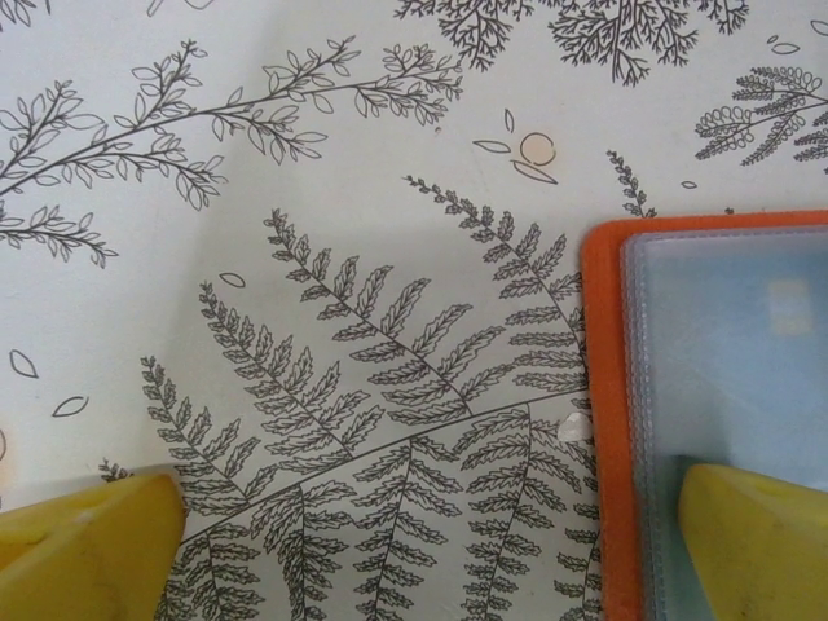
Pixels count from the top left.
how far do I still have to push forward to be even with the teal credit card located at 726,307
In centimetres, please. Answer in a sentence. The forward offset of the teal credit card located at 726,307 from the gripper's fingertips along the gripper's axis is 1.9 cm.
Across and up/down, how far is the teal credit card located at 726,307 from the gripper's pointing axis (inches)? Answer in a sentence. The alignment correction needed for the teal credit card located at 726,307 in the tool frame is 2.3 in right and 1.2 in up.
